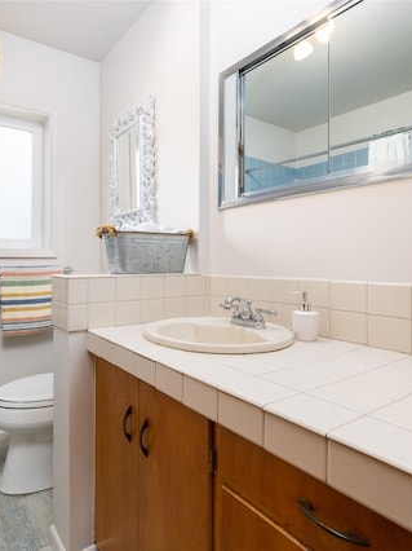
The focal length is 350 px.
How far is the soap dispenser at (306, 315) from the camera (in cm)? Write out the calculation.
Endpoints: (305, 291), (305, 341)
Real size ~ 15.5 cm
Apparent size = 341 - 291 = 50 px
Distance = focal length * real size / apparent size = 350 * 15.5 / 50 = 108.5 cm
